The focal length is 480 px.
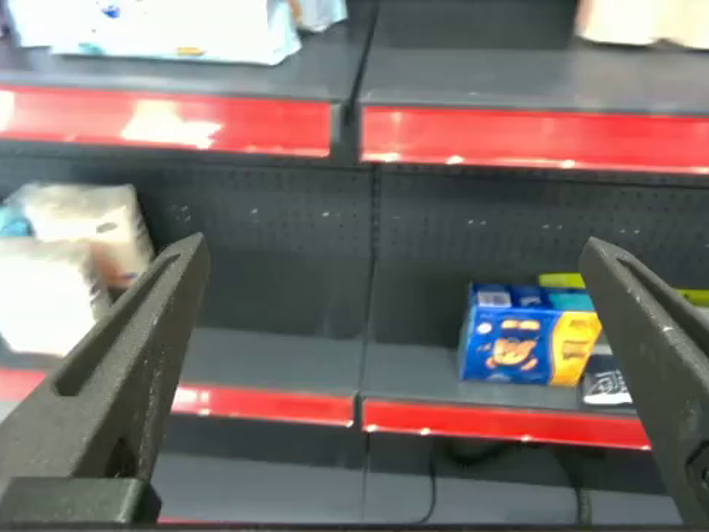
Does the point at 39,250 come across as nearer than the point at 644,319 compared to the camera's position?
No

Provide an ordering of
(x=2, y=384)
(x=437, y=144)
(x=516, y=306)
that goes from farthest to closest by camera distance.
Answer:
(x=2, y=384), (x=516, y=306), (x=437, y=144)

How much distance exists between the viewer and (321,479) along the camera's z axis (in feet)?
3.132

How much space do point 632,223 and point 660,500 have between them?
56.9cm

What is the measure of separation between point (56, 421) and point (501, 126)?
13.81 inches

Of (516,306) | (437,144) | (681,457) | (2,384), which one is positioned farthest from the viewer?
(2,384)

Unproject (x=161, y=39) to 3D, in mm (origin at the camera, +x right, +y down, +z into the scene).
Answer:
(-166, -195, 415)

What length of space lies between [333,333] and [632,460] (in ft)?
2.356

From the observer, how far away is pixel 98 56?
1.436 ft

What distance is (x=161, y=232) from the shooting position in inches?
34.87

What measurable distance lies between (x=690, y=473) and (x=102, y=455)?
0.100 m

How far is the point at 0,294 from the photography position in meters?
0.647

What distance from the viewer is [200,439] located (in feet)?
3.377

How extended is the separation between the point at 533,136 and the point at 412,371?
407mm

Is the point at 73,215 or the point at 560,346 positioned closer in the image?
the point at 560,346

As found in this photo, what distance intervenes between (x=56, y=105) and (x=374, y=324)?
49.9cm

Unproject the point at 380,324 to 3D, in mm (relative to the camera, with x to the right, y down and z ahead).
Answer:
(41, 92, 744)

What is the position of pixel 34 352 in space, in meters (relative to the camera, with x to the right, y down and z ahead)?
(-0.478, 0.130, 0.715)

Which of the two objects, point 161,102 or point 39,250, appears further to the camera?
point 39,250

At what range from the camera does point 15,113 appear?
399 millimetres

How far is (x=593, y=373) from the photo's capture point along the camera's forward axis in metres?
0.637

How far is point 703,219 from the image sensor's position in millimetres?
755

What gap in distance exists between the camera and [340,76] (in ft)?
1.321
